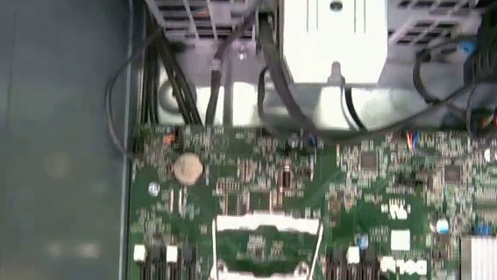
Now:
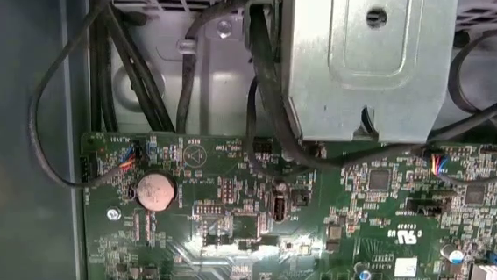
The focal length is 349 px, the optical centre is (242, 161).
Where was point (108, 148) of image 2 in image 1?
[153, 136]
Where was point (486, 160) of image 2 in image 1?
[456, 144]
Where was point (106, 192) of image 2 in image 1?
[149, 171]
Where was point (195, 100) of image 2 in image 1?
[220, 106]
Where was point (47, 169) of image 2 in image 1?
[113, 134]
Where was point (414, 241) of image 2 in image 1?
[405, 216]
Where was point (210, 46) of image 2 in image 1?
[232, 66]
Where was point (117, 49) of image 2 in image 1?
[164, 66]
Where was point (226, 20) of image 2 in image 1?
[244, 45]
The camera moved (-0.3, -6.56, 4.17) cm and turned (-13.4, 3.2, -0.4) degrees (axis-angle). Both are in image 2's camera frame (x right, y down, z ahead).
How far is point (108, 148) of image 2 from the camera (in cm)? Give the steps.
Same point in image 1: (153, 136)
Lens distortion: small
With the camera's turn undone = (153, 136) rotated by (13.4, -3.2, 0.4) degrees = (128, 49)
Shift in y = 49 - 148 = -99 px
Pixels from centre = 49 - 161 = -112 px
Depth = (focal length × move down - pixels from centre × move ahead) / shift = (349 × (-6.56) - (-112) × 4.17) / (-99) = (-2289.44 - (-467.04)) / (-99) = -1822.4 / (-99) = 18.4 cm
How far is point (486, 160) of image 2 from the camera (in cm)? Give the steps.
Same point in image 1: (456, 144)
Lens distortion: small
With the camera's turn undone = (456, 144) rotated by (13.4, -3.2, 0.4) degrees = (438, 63)
Shift in y = 63 - 160 = -97 px
Pixels from centre = 63 - 161 = -98 px
Depth = (focal length × move down - pixels from centre × move ahead) / shift = (349 × (-6.56) - (-98) × 4.17) / (-97) = (-2289.44 - (-408.66)) / (-97) = -1880.78 / (-97) = 19.4 cm
